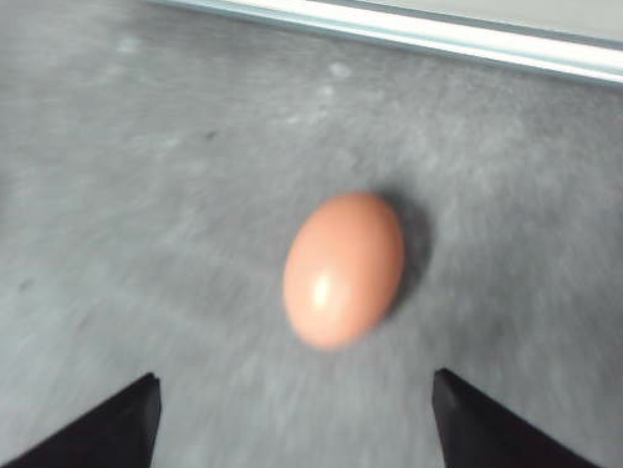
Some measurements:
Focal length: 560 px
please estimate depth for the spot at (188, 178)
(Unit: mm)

roughly 271 mm

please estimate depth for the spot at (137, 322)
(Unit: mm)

roughly 259 mm

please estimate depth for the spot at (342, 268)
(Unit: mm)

roughly 197 mm

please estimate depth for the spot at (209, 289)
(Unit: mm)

roughly 252 mm

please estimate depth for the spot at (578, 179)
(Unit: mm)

roughly 217 mm

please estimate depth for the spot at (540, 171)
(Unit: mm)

roughly 222 mm

